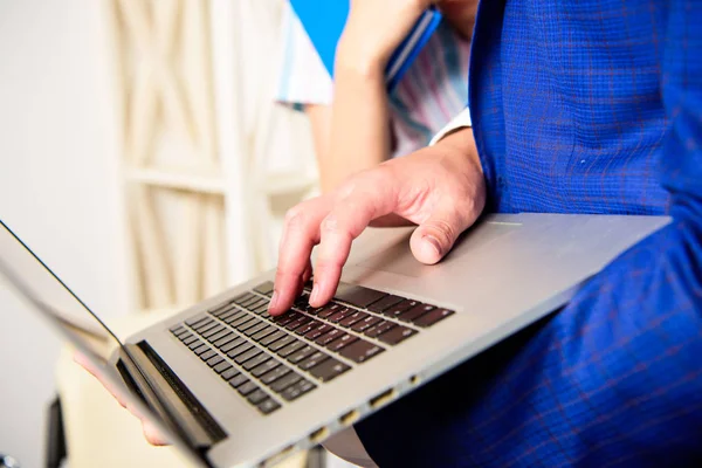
Given 300 millimetres, is the laptop hinge nearer the camera than that? no
Compute the norm of the vector from the laptop hinge located at [170, 398] to the laptop keyboard located at [300, 338]. Measure in mm. Roughly is fine. Just the number. 95
i need the depth for the laptop keyboard
Measure in mm. Roughly is fine. Just the number. 578
Give the range difference of pixel [508, 76] relative to pixel [578, 55]. Measure in mm. Roughly is fine. Just the number. 87
From the camera, how far is pixel [472, 386]? Measure in mm. Roughly is fine. Just the number. 560
Pixel [619, 18] is how far from the camera? Measure in mm. Roughly is fine. Just the number. 533
distance pixel [508, 76] and pixel [619, 18]
Measure in mm. Roughly is fine. Just the number. 133
